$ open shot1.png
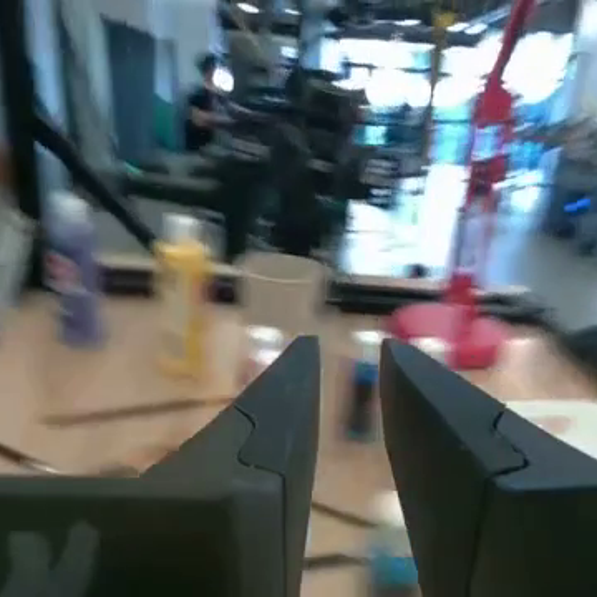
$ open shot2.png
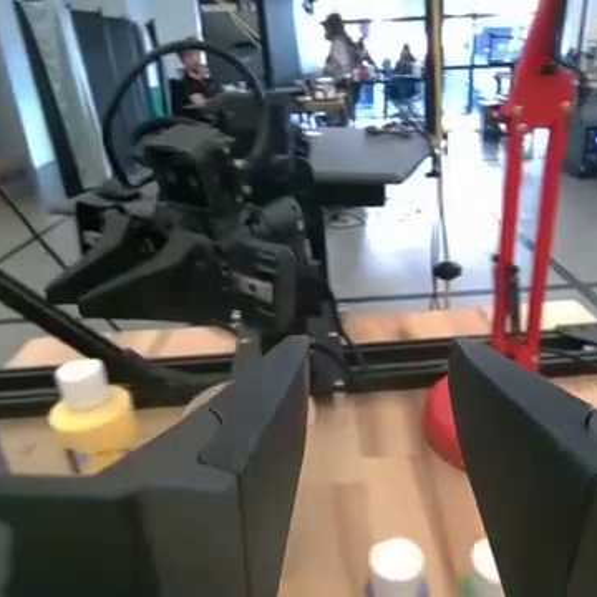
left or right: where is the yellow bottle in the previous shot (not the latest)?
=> left
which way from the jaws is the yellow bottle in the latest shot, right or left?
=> left
